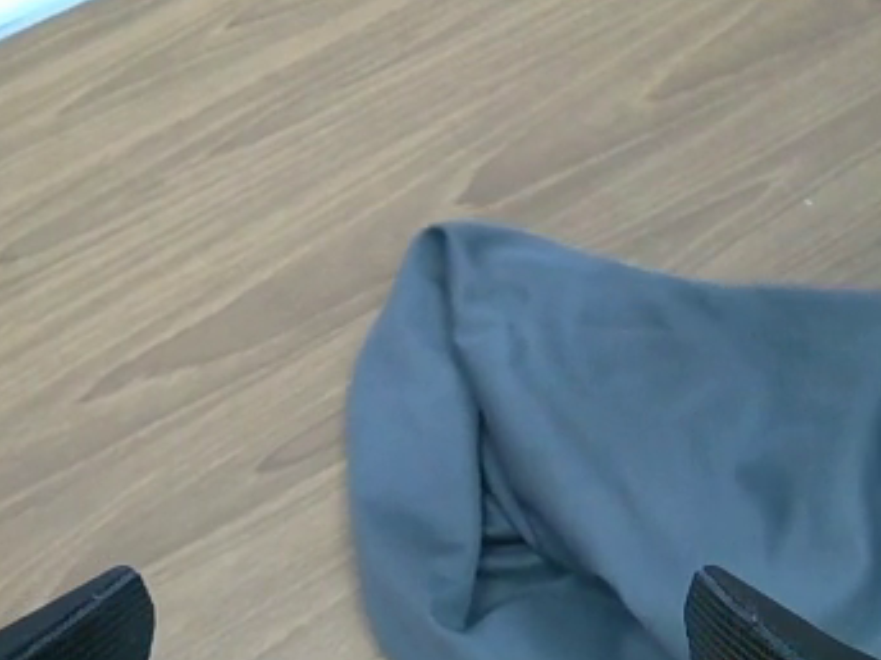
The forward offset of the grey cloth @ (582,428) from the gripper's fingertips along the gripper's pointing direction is 163 millimetres.
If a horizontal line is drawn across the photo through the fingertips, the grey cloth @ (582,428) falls above it.
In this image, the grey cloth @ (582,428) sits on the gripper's right.
